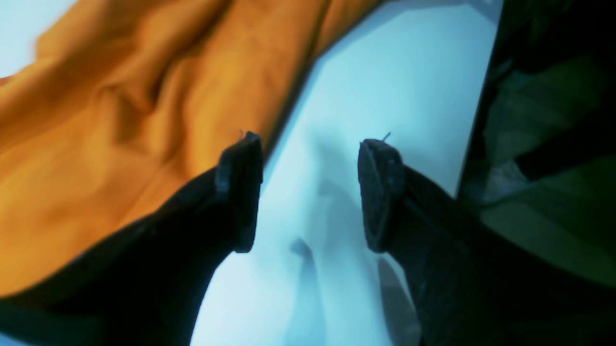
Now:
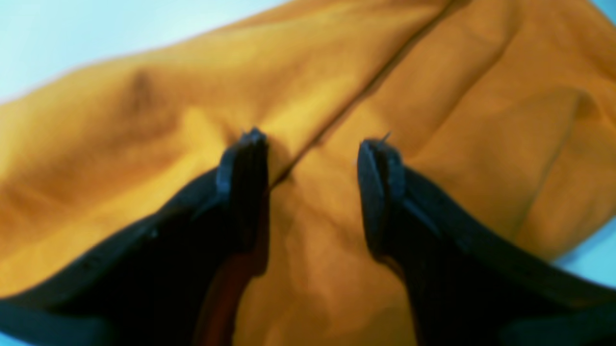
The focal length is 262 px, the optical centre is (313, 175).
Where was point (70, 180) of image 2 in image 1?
[137, 70]
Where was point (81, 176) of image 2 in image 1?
[142, 68]
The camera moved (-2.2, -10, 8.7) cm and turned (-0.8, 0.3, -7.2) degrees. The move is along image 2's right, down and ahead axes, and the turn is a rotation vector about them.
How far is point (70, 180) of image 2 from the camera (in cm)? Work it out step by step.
In image 1: (137, 70)
Lens distortion: small
Corrected for the turn = (137, 70) rotated by (0.8, -0.3, 7.2) degrees = (149, 44)
Parallax in y = 44 - 180 = -136 px
Pixels from centre = 44 - 175 = -131 px
Depth = (focal length * move down - pixels from centre * move ahead) / parallax = (262 * (-10) - (-131) * 8.7) / (-136) = (-2620 - (-1139.7)) / (-136) = -1480.3 / (-136) = 10.9 cm
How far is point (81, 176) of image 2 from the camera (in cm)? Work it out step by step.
In image 1: (142, 68)
Lens distortion: small
Corrected for the turn = (142, 68) rotated by (0.8, -0.3, 7.2) degrees = (154, 42)
Parallax in y = 42 - 176 = -134 px
Pixels from centre = 42 - 175 = -133 px
Depth = (focal length * move down - pixels from centre * move ahead) / parallax = (262 * (-10) - (-133) * 8.7) / (-134) = (-2620 - (-1157.1)) / (-134) = -1462.9 / (-134) = 10.9 cm
